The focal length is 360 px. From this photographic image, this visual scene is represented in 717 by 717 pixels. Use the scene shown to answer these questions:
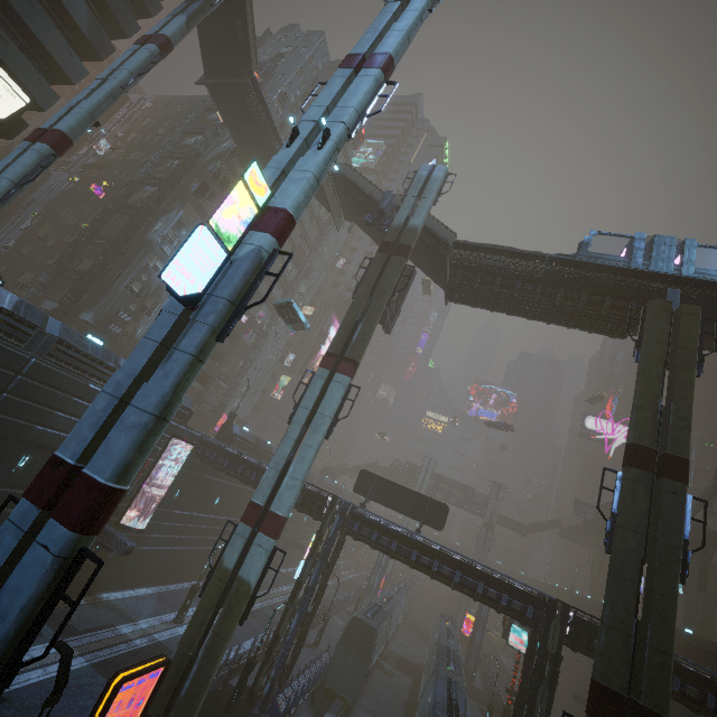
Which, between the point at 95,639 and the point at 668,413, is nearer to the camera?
the point at 668,413

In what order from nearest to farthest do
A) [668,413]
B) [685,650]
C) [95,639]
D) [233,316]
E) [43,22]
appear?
[233,316] < [668,413] < [95,639] < [43,22] < [685,650]

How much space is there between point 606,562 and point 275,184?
7284 centimetres

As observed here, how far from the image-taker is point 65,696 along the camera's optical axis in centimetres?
1564

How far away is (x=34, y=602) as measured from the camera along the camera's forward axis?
24.6 ft

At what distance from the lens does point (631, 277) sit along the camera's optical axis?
21125 mm

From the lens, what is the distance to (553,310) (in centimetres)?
2320

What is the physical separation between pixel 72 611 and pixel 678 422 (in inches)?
853

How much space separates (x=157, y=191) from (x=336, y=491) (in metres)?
54.1

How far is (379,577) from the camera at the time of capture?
47.9 m

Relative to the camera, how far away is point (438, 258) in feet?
86.4

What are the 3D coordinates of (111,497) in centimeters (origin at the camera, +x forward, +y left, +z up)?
(837, 577, -326)

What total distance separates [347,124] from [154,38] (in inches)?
687

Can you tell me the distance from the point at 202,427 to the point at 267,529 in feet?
111

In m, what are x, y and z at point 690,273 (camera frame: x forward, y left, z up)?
(19.81, -18.36, 4.67)

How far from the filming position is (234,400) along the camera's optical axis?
5150 centimetres

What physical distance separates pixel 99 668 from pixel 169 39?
114 ft

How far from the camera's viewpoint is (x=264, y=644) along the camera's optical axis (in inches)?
1000

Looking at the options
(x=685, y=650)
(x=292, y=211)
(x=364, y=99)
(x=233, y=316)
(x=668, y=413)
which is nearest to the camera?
(x=233, y=316)

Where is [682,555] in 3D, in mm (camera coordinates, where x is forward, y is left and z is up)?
(13836, -12517, -7588)

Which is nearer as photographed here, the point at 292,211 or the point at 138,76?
the point at 292,211

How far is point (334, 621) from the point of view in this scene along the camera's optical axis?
40.5m

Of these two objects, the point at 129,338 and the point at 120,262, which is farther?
the point at 129,338
